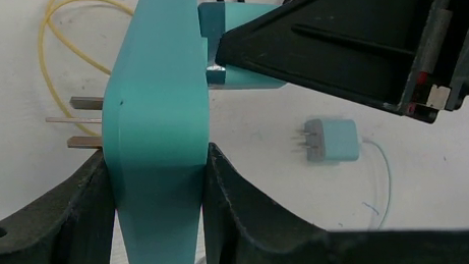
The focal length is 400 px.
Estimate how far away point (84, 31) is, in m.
0.340
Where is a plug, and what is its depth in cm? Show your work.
Pixel: (332, 139)
Edge pixels: (305, 140), (358, 140)
Size in pixels = 358 - 305 = 53 px
Real size ~ 5.1 cm
Distance = focal length * real size / size in pixels = 400 * 5.1 / 53 = 38.5 cm
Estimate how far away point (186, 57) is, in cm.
13.7
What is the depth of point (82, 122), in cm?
31.0
